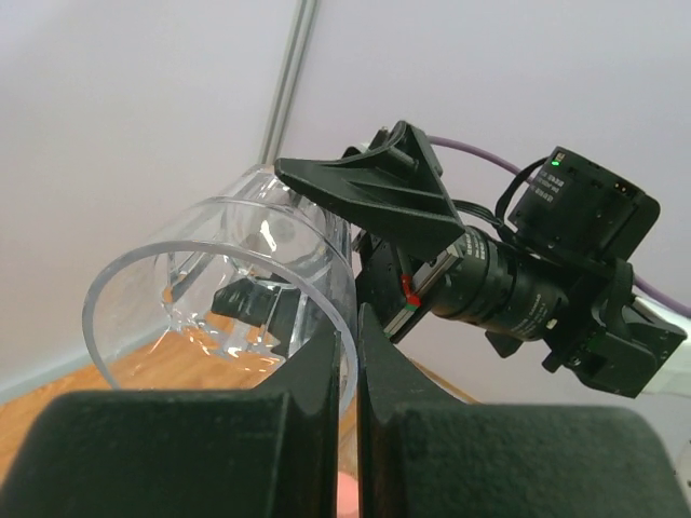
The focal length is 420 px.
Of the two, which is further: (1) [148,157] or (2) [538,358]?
(2) [538,358]

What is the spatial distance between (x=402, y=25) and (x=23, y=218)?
24.84 inches

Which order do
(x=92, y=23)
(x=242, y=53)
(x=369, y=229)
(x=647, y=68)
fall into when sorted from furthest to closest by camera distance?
(x=242, y=53) > (x=647, y=68) > (x=92, y=23) > (x=369, y=229)

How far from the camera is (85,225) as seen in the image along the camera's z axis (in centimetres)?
59.1

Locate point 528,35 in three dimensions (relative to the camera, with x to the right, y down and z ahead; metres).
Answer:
(0.265, -0.343, 0.629)

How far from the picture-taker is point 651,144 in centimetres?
59.4

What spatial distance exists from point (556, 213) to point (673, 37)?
52.5 cm

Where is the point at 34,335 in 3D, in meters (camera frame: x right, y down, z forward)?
(-0.457, 0.105, 0.596)

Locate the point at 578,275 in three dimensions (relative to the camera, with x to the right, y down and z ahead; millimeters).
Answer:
(139, 8, 259)

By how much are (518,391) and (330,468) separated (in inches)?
31.74

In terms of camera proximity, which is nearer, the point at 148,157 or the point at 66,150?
the point at 66,150

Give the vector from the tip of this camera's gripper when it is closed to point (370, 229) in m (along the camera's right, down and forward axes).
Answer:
(0.008, -0.034, 0.022)

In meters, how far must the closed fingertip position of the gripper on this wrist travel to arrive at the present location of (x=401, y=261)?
0.078

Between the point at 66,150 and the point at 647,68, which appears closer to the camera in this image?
the point at 66,150

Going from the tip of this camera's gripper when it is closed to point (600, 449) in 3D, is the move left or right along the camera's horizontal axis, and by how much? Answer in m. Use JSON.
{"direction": "right", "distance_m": 0.020}

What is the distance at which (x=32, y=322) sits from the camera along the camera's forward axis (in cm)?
58.6

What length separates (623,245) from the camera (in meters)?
0.246

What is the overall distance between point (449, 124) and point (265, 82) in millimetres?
349

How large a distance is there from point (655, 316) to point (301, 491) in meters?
0.308

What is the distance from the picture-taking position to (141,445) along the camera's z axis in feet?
0.103

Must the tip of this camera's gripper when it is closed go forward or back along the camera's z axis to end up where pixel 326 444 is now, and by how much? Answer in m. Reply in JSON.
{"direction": "back", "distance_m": 0.101}

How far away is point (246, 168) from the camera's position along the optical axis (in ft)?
2.783

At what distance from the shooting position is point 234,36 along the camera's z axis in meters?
0.669

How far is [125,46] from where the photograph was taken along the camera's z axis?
527mm

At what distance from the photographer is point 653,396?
2.104 feet

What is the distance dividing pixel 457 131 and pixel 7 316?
0.717 metres

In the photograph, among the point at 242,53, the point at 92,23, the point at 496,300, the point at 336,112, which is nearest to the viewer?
the point at 496,300
